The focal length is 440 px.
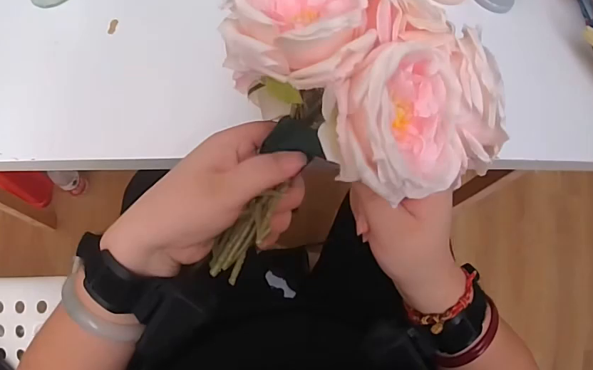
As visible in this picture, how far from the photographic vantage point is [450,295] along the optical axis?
292mm

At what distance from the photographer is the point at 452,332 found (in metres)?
0.30

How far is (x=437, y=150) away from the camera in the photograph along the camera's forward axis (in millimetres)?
225

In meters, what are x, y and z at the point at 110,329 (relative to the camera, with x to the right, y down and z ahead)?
(-0.125, 0.103, 0.273)

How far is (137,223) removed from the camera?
0.26m

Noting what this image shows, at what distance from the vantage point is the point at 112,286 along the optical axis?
0.862 ft

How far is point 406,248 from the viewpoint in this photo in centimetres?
27.2

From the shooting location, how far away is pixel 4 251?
104.0 centimetres

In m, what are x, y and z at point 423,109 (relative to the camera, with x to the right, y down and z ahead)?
(0.067, -0.037, 0.217)

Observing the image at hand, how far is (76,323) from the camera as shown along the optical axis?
0.27 m

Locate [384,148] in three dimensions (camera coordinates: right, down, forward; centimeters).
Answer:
(3.8, -1.5, 18.6)

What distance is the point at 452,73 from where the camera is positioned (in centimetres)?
20.6
